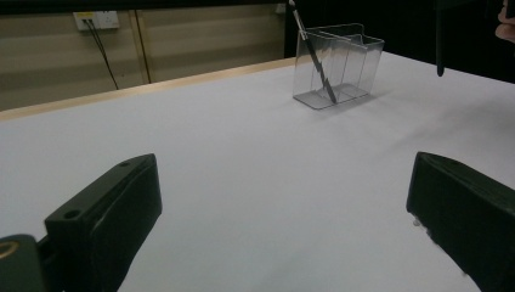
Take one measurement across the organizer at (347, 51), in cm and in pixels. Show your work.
True size ≈ 12.1 cm
Opposite edges: (338, 26), (338, 102)
Apparent size = 102 - 26 = 76 px
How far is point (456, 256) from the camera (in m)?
0.07
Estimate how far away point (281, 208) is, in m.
0.22
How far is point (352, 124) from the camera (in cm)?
35.0
